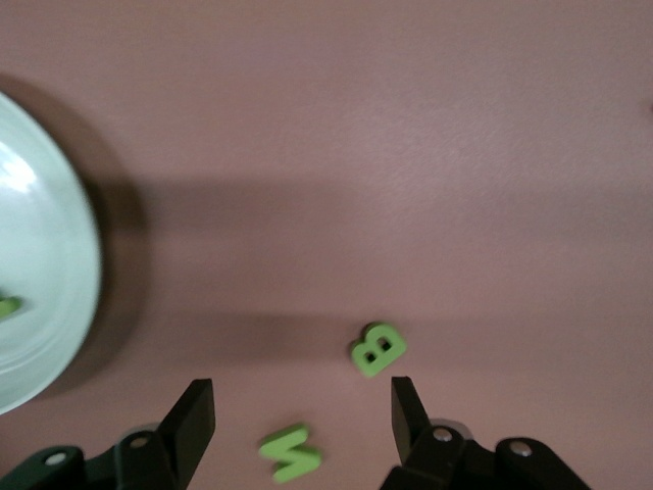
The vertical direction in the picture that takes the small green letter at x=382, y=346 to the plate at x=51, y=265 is up.
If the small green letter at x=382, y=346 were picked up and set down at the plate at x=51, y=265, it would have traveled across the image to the left.
